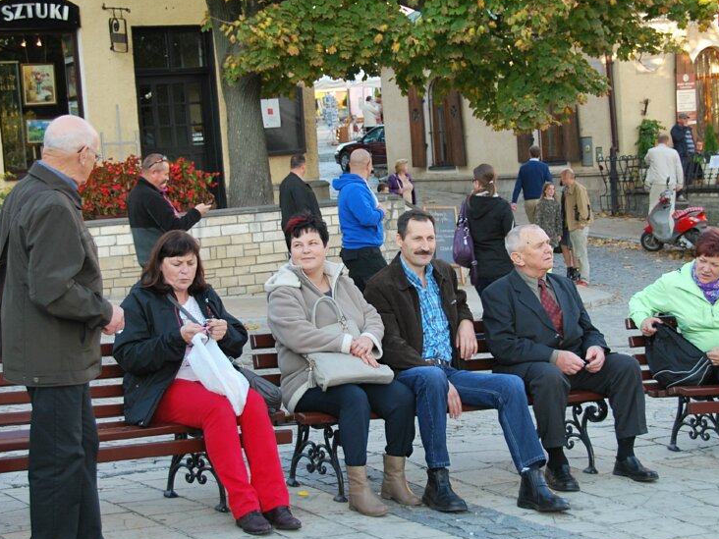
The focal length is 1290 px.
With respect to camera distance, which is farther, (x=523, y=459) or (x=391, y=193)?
(x=391, y=193)

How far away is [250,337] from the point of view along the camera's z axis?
286 inches

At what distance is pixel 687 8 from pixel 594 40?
2.02 metres

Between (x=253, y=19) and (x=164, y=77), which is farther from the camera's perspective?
(x=164, y=77)

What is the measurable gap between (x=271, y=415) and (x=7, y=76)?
13.7 m

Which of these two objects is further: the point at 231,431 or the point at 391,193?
the point at 391,193

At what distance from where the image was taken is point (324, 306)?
22.5 ft

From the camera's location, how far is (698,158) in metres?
24.5

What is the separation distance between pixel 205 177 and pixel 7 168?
3525mm

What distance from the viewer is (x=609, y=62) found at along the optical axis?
25585mm

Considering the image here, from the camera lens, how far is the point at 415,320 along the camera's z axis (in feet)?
23.3

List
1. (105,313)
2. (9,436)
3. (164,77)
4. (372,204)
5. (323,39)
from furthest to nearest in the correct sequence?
1. (164,77)
2. (323,39)
3. (372,204)
4. (9,436)
5. (105,313)

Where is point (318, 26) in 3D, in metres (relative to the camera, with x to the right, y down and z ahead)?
(-0.51, -3.04, 16.26)

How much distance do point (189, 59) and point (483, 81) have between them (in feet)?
17.0

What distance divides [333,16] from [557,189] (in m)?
8.25

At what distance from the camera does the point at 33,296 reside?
5.16 m

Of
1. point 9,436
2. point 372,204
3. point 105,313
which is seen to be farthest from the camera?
point 372,204

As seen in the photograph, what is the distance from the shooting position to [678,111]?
2720 centimetres

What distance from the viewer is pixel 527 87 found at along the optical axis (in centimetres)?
1696

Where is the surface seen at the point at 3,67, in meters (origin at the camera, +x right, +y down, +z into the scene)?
(-5.22, -2.97, 18.95)

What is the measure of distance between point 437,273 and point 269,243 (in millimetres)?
9722

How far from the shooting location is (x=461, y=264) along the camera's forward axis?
12.8 meters

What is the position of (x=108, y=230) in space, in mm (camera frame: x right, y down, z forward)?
(-3115, -488, 16014)
